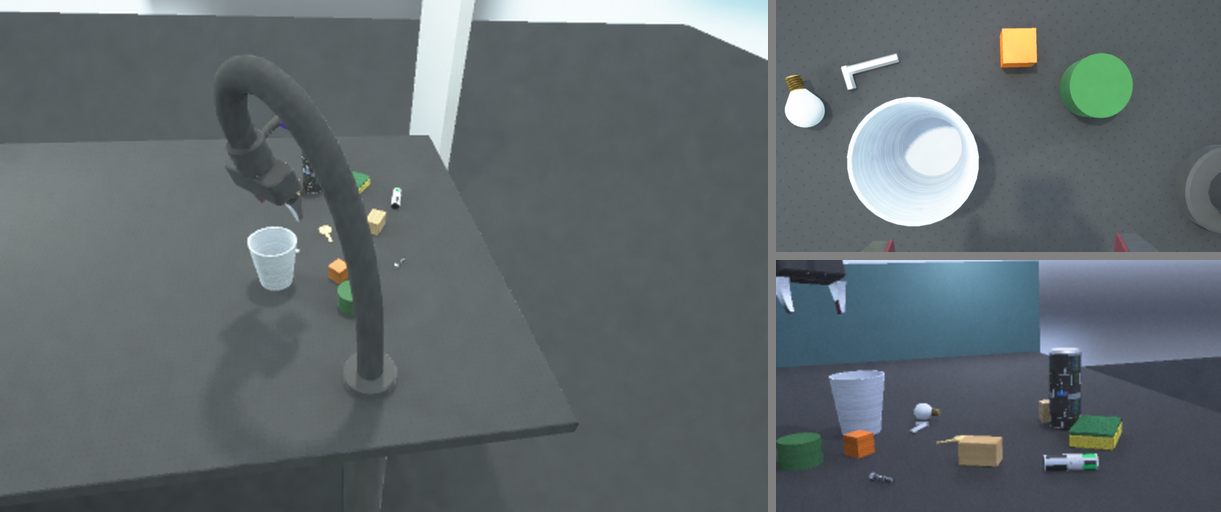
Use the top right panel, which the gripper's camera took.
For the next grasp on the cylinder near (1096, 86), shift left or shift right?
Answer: Hmm, right.
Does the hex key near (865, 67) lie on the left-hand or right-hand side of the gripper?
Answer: The hex key near (865, 67)? left.
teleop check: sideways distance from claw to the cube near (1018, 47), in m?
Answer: Roughly 0.016 metres to the right for the cube near (1018, 47).
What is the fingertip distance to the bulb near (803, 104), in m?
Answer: Approximately 0.249 metres.
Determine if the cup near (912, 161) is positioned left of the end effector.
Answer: yes
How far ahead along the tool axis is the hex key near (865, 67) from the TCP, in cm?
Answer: 21.2 centimetres ahead.
